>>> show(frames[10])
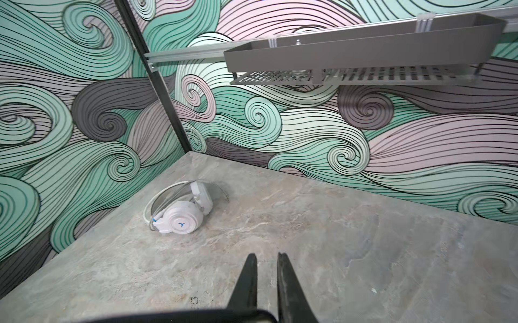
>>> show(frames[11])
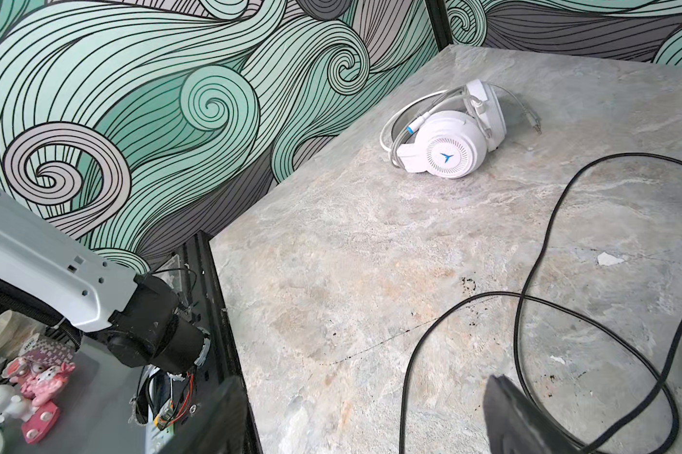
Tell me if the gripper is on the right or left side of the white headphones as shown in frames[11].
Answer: left
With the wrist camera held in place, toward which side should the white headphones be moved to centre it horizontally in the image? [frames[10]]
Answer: right
